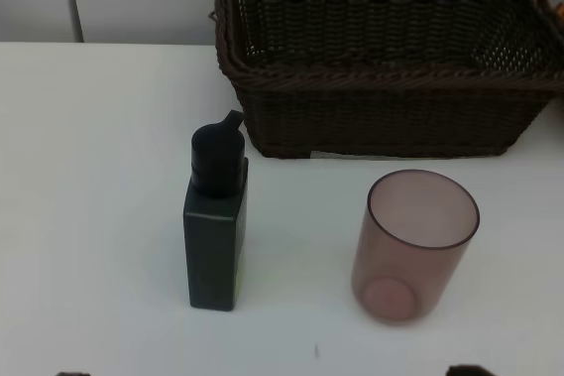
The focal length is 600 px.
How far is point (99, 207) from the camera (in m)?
0.506
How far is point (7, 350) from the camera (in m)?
0.418
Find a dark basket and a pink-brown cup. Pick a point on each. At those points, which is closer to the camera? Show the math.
Dark basket: pixel (401, 78), depth: about 46.2 cm
Pink-brown cup: pixel (421, 218), depth: about 41.1 cm
Depths: 41.1 < 46.2
Answer: pink-brown cup
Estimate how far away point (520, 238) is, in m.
0.493
